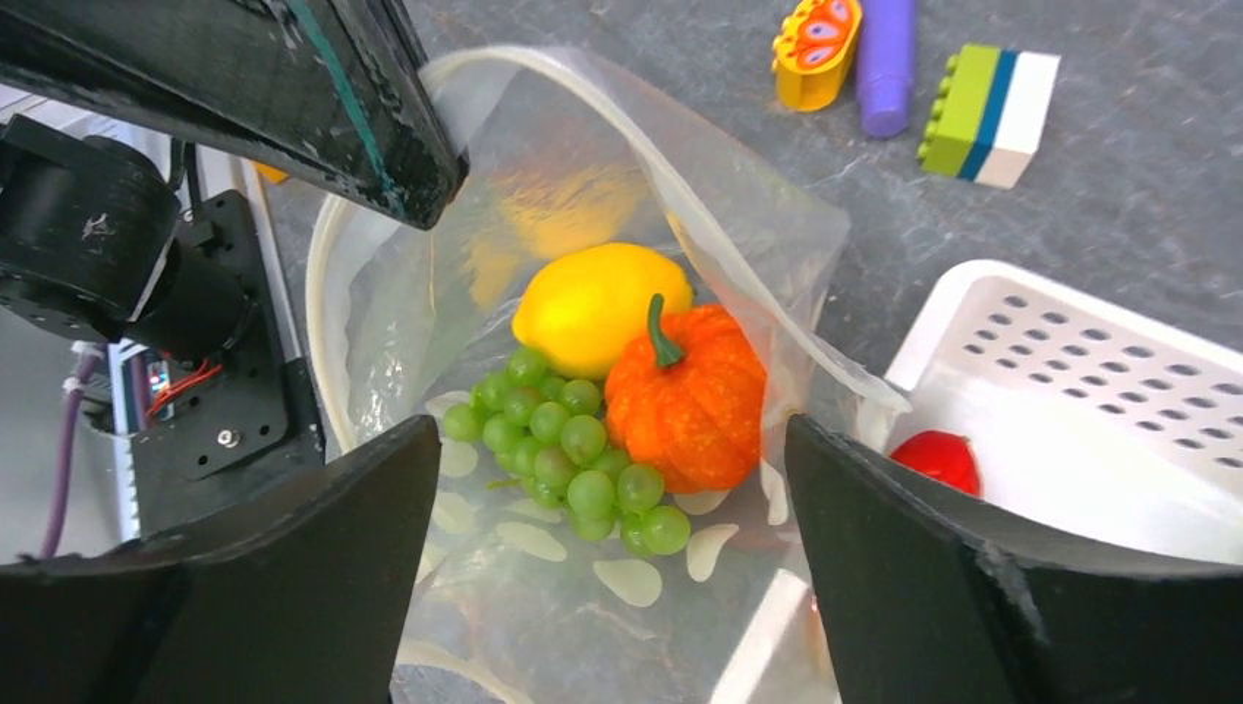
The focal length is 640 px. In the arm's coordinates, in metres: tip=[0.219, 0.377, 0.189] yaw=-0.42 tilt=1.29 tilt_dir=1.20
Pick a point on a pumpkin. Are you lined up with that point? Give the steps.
Pumpkin: at (688, 377)
Where the gripper would land if lowered straight down: (662, 507)
Error right in the picture ≈ 0.013 m
Error up in the picture ≈ 0.046 m
Picture right, in the arm's axes = (cos(yaw), sin(yaw)) = (cos(-0.42), sin(-0.42)) = (0.913, -0.408)
Picture up, in the arm's axes = (-sin(yaw), cos(yaw)) = (0.408, 0.913)
Move = error right * picture right + error up * picture up = 0.013 * (0.913, -0.408) + 0.046 * (0.408, 0.913) = (0.031, 0.037) m
Goal = tip + move = (0.219, 0.377) + (0.031, 0.037) = (0.250, 0.414) m
Length of the move = sqrt(0.031^2 + 0.037^2) = 0.048 m
Lined up (within 0.02 m)? 0.048 >= 0.02, so no
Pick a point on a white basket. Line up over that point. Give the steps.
White basket: at (1089, 396)
Where the gripper would land if lowered straight down: (662, 507)
Error right in the picture ≈ 0.185 m
Error up in the picture ≈ 0.047 m
Picture right, in the arm's axes = (cos(yaw), sin(yaw)) = (cos(-0.42), sin(-0.42)) = (0.913, -0.408)
Picture up, in the arm's axes = (-sin(yaw), cos(yaw)) = (0.408, 0.913)
Move = error right * picture right + error up * picture up = 0.185 * (0.913, -0.408) + 0.047 * (0.408, 0.913) = (0.188, -0.033) m
Goal = tip + move = (0.219, 0.377) + (0.188, -0.033) = (0.407, 0.344) m
Length of the move = sqrt(0.188^2 + (-0.033)^2) = 0.191 m
Lined up before moving (within 0.02 m)? 0.191 >= 0.02, so no
